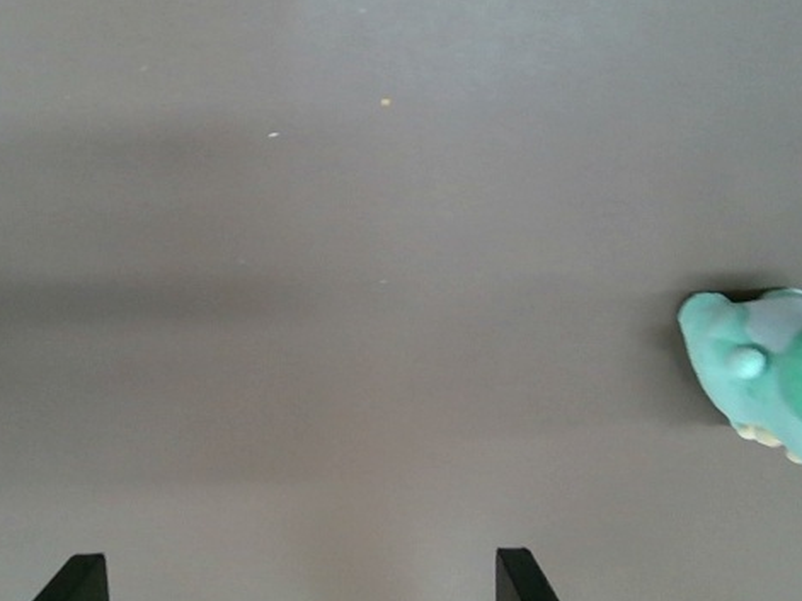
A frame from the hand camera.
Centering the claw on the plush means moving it 29.9 centimeters right and 0.5 centimeters up.
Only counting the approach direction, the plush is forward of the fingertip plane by 25.6 centimeters.
